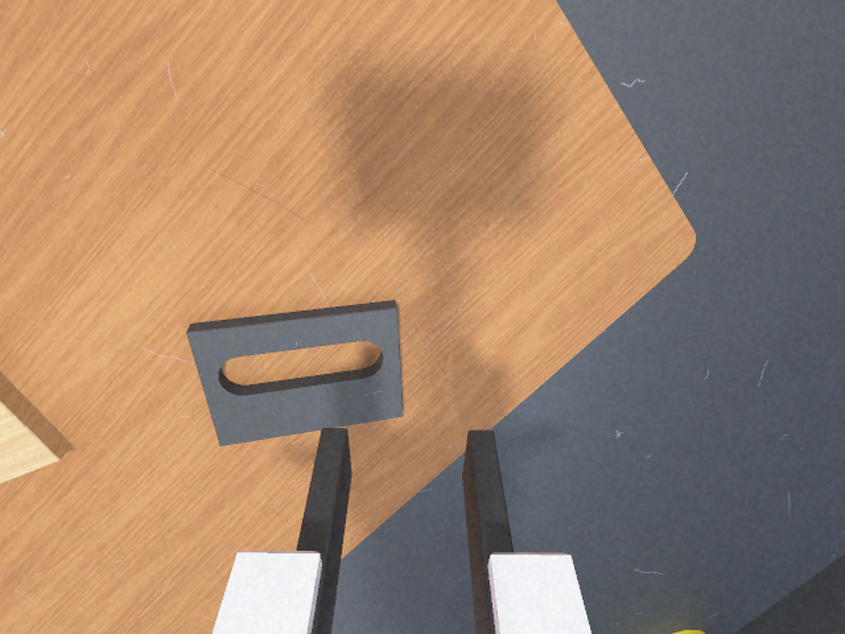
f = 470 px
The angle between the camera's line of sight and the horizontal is 60 degrees.
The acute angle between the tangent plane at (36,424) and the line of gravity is 1 degree.
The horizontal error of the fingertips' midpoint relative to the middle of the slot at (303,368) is 3.6 cm.
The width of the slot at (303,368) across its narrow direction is 2.0 cm.
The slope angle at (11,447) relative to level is 0 degrees.
